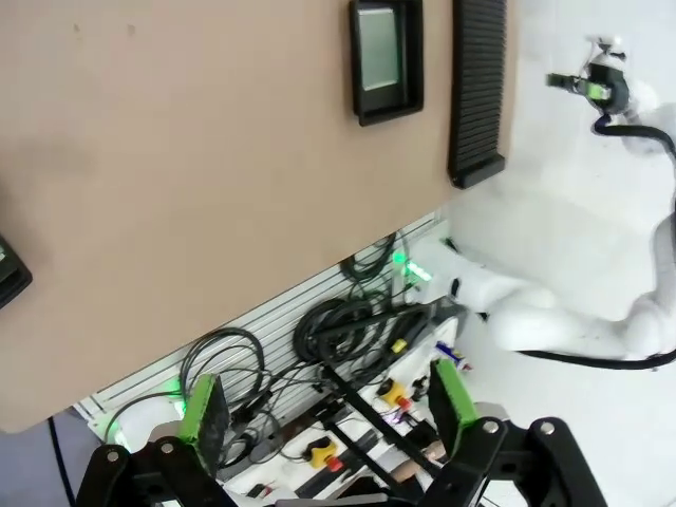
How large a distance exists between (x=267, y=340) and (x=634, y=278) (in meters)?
1.707

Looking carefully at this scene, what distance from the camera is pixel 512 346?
2.678 ft

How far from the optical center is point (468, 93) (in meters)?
0.647

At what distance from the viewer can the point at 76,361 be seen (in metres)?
0.395

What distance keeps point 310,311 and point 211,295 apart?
1.316ft

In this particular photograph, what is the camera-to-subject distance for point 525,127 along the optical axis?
1686 mm

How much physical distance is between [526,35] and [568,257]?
3.742 ft

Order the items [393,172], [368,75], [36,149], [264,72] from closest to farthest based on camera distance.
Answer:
[36,149]
[264,72]
[368,75]
[393,172]

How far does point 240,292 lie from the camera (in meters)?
0.531

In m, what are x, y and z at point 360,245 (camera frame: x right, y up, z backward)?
(0.041, 0.022, -0.663)

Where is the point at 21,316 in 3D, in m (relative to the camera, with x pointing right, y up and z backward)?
(-0.358, -0.066, -0.324)

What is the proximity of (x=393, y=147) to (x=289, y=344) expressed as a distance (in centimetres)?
51.9

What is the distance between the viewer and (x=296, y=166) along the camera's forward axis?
503 millimetres

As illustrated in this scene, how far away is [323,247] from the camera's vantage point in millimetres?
604

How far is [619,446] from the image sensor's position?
5.547ft

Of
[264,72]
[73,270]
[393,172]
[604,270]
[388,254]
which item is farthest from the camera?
[604,270]

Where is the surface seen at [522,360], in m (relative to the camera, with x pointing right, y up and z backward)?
(1.183, -0.654, -2.192)

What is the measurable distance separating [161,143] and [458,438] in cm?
39.4

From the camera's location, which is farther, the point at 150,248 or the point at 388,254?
the point at 388,254

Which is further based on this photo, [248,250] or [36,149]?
[248,250]

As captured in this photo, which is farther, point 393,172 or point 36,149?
point 393,172

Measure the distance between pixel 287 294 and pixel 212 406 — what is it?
0.690 m

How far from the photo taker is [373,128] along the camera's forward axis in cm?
56.3
